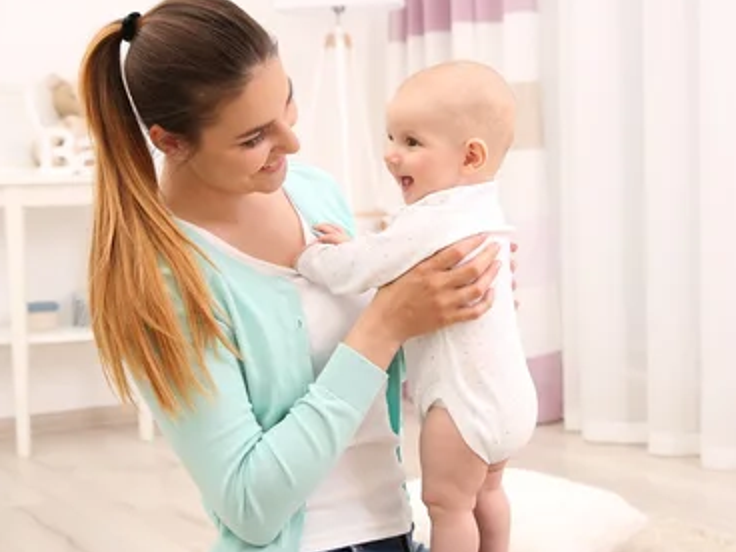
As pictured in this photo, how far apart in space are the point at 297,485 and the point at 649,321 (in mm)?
2131

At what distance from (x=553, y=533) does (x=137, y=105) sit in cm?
126

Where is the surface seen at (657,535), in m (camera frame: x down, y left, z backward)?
(0.50, -0.56, -2.35)

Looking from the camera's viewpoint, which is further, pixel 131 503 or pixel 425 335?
pixel 131 503

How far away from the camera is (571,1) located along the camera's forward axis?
3.29 metres

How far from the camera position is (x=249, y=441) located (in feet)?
3.75

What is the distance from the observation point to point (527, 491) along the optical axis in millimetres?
2287

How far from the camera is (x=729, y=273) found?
2860mm

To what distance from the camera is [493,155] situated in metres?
1.38

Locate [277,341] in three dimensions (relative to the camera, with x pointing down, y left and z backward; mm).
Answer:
(64, 89, -1201)

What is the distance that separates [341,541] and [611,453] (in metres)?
2.03

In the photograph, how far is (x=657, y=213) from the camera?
3.05m

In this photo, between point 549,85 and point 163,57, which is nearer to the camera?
point 163,57

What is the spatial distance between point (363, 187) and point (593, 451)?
1.57 meters

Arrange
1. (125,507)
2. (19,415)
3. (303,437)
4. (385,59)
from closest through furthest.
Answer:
(303,437) → (125,507) → (19,415) → (385,59)

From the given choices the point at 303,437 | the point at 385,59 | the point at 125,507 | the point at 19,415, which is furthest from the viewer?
the point at 385,59

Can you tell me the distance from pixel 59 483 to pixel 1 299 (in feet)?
2.90

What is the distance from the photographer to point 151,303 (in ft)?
3.68

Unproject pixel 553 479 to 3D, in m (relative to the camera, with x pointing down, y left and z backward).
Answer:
(0.39, -0.36, -2.38)

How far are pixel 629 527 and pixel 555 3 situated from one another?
5.72 ft

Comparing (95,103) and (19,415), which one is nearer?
(95,103)

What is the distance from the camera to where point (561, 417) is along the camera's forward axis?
3563mm

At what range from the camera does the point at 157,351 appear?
1.13m
